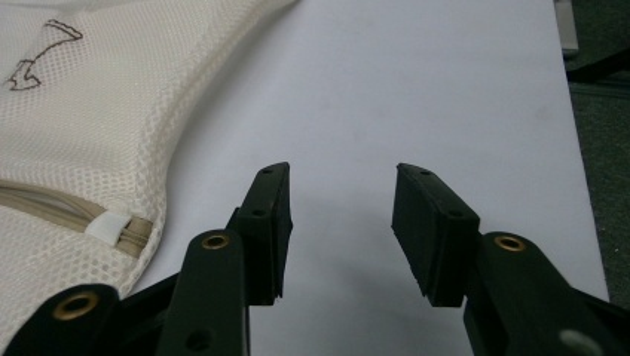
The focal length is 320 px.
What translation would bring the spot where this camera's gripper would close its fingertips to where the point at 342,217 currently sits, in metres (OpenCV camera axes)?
(0.004, 0.011, 0.034)

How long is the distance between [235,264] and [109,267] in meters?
0.105

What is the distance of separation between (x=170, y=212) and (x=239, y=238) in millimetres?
105

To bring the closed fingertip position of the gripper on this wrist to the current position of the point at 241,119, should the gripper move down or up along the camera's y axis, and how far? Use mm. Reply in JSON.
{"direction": "up", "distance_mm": 42}

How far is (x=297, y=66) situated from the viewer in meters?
0.217

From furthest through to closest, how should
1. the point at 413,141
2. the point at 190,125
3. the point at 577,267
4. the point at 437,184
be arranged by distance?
1. the point at 190,125
2. the point at 413,141
3. the point at 577,267
4. the point at 437,184

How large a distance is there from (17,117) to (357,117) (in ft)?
0.776

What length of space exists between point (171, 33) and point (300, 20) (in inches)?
4.00

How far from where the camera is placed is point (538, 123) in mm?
162

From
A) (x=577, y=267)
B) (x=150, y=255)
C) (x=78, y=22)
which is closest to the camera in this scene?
(x=577, y=267)

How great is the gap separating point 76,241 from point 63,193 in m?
0.041

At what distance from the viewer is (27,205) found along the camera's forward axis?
0.564ft

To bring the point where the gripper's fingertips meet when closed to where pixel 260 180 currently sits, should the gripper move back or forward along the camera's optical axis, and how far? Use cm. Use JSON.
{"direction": "back", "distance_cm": 2.0}

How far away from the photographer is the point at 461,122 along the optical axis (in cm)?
16.9

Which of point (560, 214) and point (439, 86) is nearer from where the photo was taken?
point (560, 214)

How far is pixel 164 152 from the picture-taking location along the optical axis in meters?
0.163

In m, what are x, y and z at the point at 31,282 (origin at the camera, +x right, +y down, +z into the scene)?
(-0.123, 0.046, 0.140)

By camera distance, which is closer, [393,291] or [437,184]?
[437,184]

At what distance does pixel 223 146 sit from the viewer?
183 millimetres

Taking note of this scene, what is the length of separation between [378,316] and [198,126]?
0.481 feet

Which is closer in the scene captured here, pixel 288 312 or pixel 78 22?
pixel 288 312

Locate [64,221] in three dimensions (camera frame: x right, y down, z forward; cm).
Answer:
(-12.7, 2.3, 16.3)

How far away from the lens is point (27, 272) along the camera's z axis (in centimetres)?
14.6

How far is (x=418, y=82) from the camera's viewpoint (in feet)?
0.627

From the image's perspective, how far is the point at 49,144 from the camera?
204mm

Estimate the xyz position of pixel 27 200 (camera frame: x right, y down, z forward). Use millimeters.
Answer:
(-155, 13, 174)

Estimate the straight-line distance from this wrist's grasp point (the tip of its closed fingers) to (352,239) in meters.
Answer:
0.035
